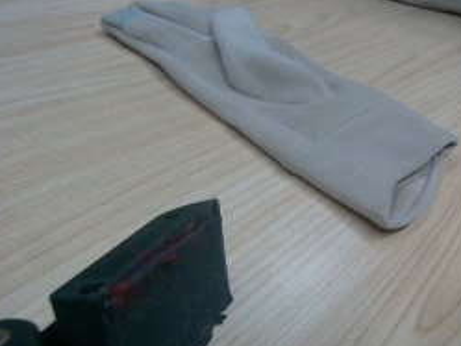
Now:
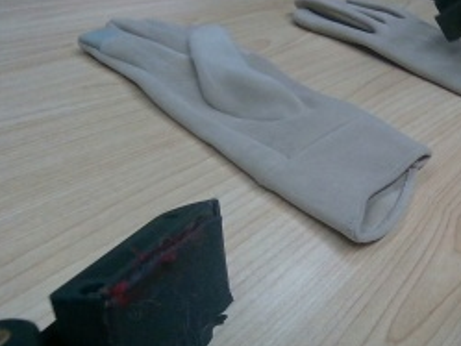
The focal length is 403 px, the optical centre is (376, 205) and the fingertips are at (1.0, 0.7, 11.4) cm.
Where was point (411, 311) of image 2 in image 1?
[441, 300]
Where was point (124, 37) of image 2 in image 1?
[147, 19]
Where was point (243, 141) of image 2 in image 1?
[267, 124]
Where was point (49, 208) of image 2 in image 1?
[74, 186]
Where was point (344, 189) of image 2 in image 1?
[370, 174]
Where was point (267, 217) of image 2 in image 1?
[292, 201]
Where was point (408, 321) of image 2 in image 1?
[437, 309]
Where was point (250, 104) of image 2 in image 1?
[274, 87]
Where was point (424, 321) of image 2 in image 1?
[454, 309]
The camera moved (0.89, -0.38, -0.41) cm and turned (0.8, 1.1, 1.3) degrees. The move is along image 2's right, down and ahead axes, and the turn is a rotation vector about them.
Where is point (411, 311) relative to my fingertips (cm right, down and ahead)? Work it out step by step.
Match in image 1: (441, 300)
Lens distortion: small
Corrected for the turn = (441, 300) rotated by (-0.8, -1.1, -1.3) degrees = (435, 304)
Parallax in x = 435 - 411 = 24 px
Pixels from centre = 435 - 376 = 59 px
Depth = (focal length · move right - pixels from centre · move ahead) / parallax = (403 · 0.89 - 59 · (-0.41)) / 24 = (358.67 - (-24.19)) / 24 = 382.86 / 24 = 16.0 cm
Right of the camera = (x - centre x) · depth / focal length = (411 - 376) · 16.0 / 403 = 1.4 cm
Down from the camera = (y - centre y) · depth / focal length = (311 - 205) · 16.0 / 403 = 4.2 cm
Offset = (right, down, depth) - fingertips = (1.4, 4.2, 16.0) - (1.0, 0.7, 11.4) = (0.4, 3.5, 4.6) cm
Between the fingers? no
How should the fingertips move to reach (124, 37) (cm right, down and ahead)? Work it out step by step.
Match in image 1: (147, 19)
Lens distortion: small
Corrected for the turn = (147, 19) rotated by (-0.8, -1.1, -1.3) degrees = (134, 29)
Parallax in x = 134 - 124 = 10 px
Pixels from centre = 134 - 376 = -242 px
Depth = (focal length · move right - pixels from centre · move ahead) / parallax = (403 · 0.89 - (-242) · (-0.41)) / 10 = (358.67 - 99.22) / 10 = 259.45 / 10 = 25.9 cm
Right of the camera ≈ -16.3 cm
Down from the camera ≈ -11.0 cm
Offset = (right, down, depth) - fingertips = (-16.3, -11.0, 25.9) - (1.0, 0.7, 11.4) = (-17.3, -11.7, 14.5) cm
Between the fingers? no
